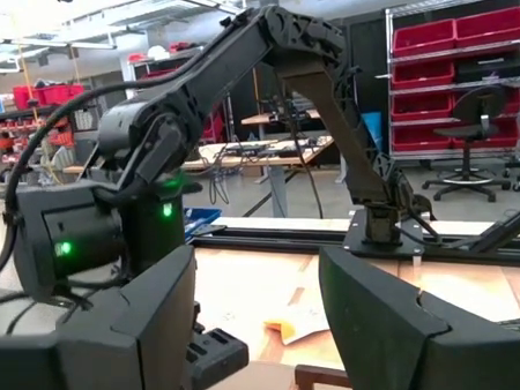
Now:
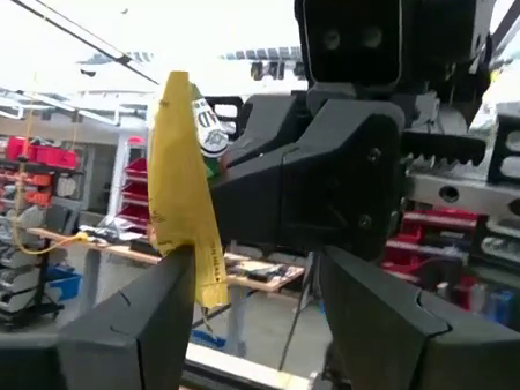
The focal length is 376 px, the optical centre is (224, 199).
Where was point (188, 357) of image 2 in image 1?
[233, 226]
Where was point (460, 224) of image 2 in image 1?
[500, 46]
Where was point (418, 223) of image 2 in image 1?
[450, 59]
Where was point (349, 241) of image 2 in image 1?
moved
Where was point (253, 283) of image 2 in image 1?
[286, 159]
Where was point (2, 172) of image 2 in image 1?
[21, 124]
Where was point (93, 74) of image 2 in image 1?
out of view
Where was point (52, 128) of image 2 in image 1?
[53, 72]
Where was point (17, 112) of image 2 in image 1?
[14, 65]
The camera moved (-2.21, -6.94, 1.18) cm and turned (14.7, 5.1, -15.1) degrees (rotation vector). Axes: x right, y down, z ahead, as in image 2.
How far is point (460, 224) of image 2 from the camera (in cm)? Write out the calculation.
In image 1: (500, 46)
Lens distortion: small
Without the rotation = (500, 46) rotated by (-14.7, -5.1, 15.1) degrees = (456, 218)
Disparity in y = 218 − 224 = -6 px, too small to triangulate
Depth by eye ≈ 383.5 cm
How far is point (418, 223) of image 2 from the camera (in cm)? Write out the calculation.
In image 1: (450, 59)
Lens distortion: small
Without the rotation = (450, 59) rotated by (-14.7, -5.1, 15.1) degrees = (413, 217)
Disparity in y = 217 − 223 = -6 px, too small to triangulate
Depth by eye ≈ 397.4 cm
